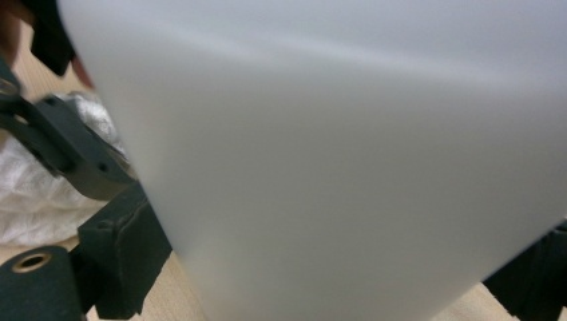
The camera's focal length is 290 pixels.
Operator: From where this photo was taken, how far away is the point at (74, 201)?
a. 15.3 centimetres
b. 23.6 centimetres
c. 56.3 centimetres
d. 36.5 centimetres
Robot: a.
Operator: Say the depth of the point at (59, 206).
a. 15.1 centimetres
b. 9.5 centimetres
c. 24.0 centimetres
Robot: a.
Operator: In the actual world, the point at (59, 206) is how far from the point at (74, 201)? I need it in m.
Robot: 0.007 metres.
